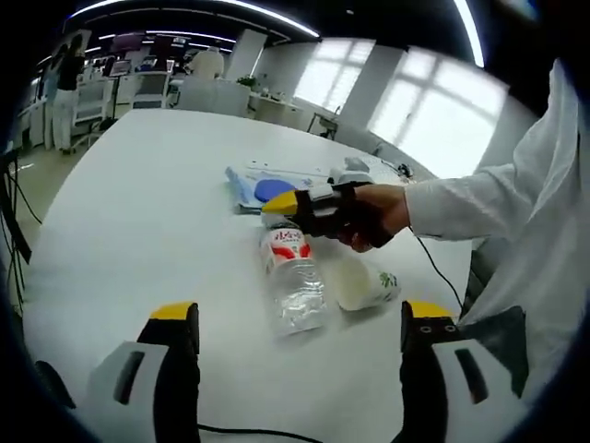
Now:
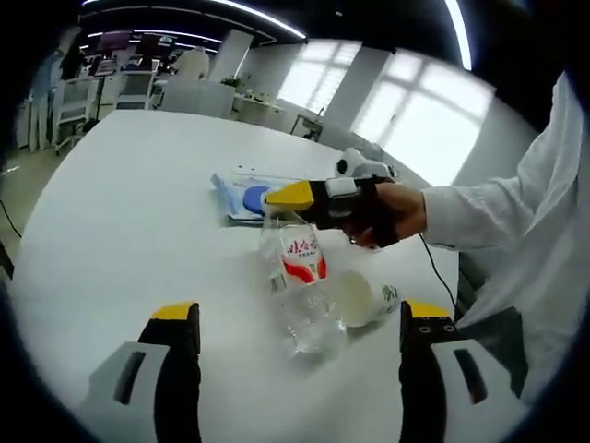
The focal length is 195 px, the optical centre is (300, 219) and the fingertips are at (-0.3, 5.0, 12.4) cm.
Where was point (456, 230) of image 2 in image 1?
[442, 220]
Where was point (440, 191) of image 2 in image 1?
[426, 184]
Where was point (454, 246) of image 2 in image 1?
[442, 236]
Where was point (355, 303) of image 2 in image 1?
[351, 288]
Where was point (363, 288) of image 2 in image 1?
[361, 275]
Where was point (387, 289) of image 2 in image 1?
[385, 276]
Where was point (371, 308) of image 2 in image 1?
[369, 294]
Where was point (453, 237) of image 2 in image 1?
[440, 227]
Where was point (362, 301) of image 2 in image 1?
[359, 287]
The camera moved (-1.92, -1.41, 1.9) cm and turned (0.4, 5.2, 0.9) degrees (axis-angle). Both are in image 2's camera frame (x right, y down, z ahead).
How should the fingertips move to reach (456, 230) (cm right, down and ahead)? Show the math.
In image 1: (442, 220)
Lens distortion: too large to triangulate
Depth by eye ≈ 20.5 cm
Right of the camera ≈ 21.7 cm
Down from the camera ≈ 1.4 cm
Offset = (right, down, depth) - fingertips = (21.7, 1.4, 20.5) - (-0.3, 5.0, 12.4) = (22.0, -3.6, 8.1) cm
Is that point where the fingertips would close? no
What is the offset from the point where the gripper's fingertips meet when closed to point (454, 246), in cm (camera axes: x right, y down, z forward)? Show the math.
In image 1: (442, 236)
Lens distortion: too large to triangulate
Depth by eye ≈ 21.8 cm
Right of the camera ≈ 22.8 cm
Down from the camera ≈ 4.0 cm
Offset = (right, down, depth) - fingertips = (22.8, 4.0, 21.8) - (-0.3, 5.0, 12.4) = (23.1, -1.0, 9.4) cm
Is that point where the fingertips would close? no
